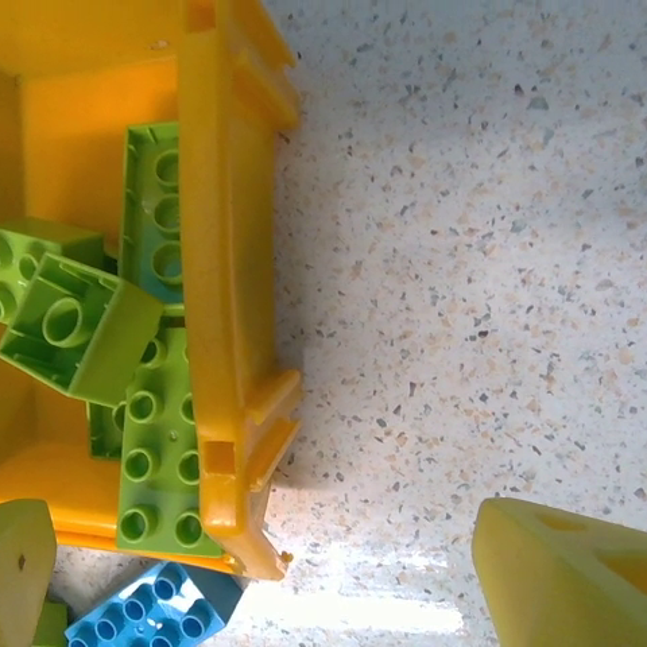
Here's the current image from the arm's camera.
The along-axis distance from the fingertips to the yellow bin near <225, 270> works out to 3.3 centimeters.
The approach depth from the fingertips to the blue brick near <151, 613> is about 5.8 centimeters.
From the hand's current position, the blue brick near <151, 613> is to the left.
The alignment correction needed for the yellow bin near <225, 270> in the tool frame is 0.7 centimeters left and 3.6 centimeters up.
